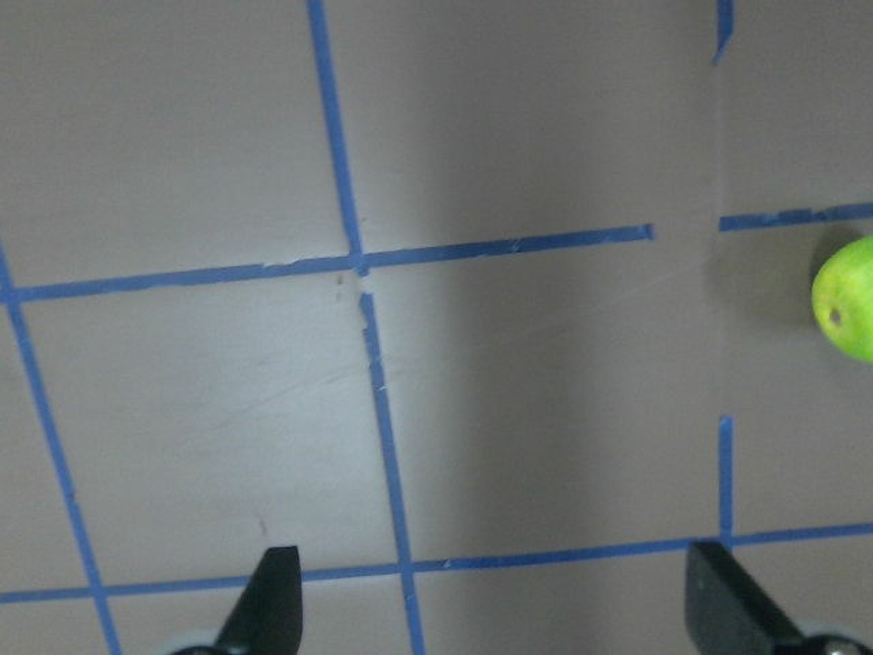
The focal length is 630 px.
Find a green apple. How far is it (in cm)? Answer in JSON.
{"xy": [843, 280], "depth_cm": 37.6}
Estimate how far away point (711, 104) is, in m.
0.39
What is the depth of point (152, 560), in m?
0.48
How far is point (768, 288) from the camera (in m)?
0.42
